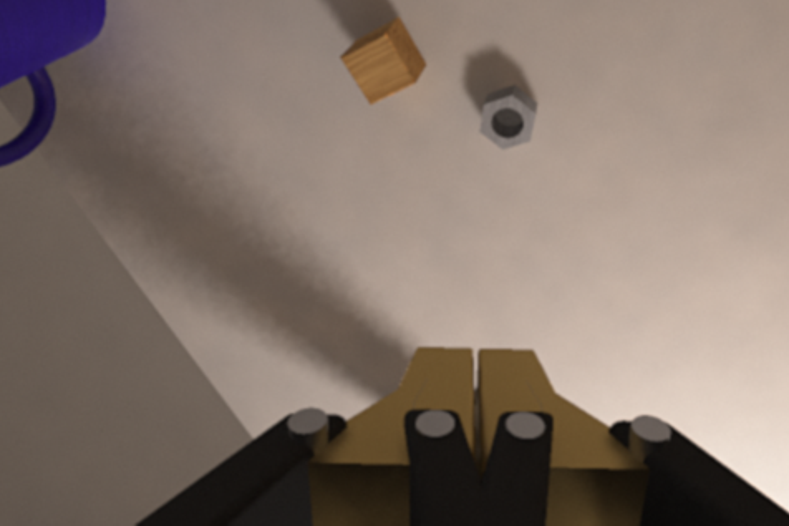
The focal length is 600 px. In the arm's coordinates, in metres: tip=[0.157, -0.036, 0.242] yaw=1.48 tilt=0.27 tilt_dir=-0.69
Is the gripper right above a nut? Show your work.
Nut: pixel (508, 131)
Where the gripper would land: (545, 13)
Offset right in the image ≈ -0.013 m
Offset up in the image ≈ -0.057 m
Image right, in the arm's axes = (cos(yaw), sin(yaw)) = (cos(1.48), sin(1.48)) = (0.091, 0.996)
Image up, in the arm's axes = (-sin(yaw), cos(yaw)) = (-0.996, 0.091)
Move = offset right * image right + offset up * image up = -0.013 * (0.091, 0.996) + (-0.057) * (-0.996, 0.091) = (0.056, -0.018) m
Goal = tip + move = (0.157, -0.036) + (0.056, -0.018) = (0.213, -0.054) m
Length of the move = sqrt(0.056^2 + (-0.018)^2) = 0.059 m
Lined up (within 0.02 m)? 0.059 >= 0.02, so no
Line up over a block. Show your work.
Block: pixel (385, 62)
Where the gripper would land: (545, 13)
Offset right in the image ≈ -0.070 m
Offset up in the image ≈ -0.019 m
Image right, in the arm's axes = (cos(yaw), sin(yaw)) = (cos(1.48), sin(1.48)) = (0.091, 0.996)
Image up, in the arm's axes = (-sin(yaw), cos(yaw)) = (-0.996, 0.091)
Move = offset right * image right + offset up * image up = -0.070 * (0.091, 0.996) + (-0.019) * (-0.996, 0.091) = (0.013, -0.071) m
Goal = tip + move = (0.157, -0.036) + (0.013, -0.071) = (0.170, -0.107) m
Length of the move = sqrt(0.013^2 + (-0.071)^2) = 0.072 m
Lined up before the move (within 0.02 m)? 0.072 >= 0.02, so no
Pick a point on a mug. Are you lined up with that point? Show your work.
Mug: pixel (10, 25)
Where the gripper would land: (545, 13)
Offset right in the image ≈ -0.221 m
Offset up in the image ≈ -0.005 m
Image right, in the arm's axes = (cos(yaw), sin(yaw)) = (cos(1.48), sin(1.48)) = (0.091, 0.996)
Image up, in the arm's axes = (-sin(yaw), cos(yaw)) = (-0.996, 0.091)
Move = offset right * image right + offset up * image up = -0.221 * (0.091, 0.996) + (-0.005) * (-0.996, 0.091) = (-0.015, -0.221) m
Goal = tip + move = (0.157, -0.036) + (-0.015, -0.221) = (0.142, -0.257) m
Length of the move = sqrt((-0.015)^2 + (-0.221)^2) = 0.222 m
Lined up (within 0.02 m)? 0.222 >= 0.02, so no
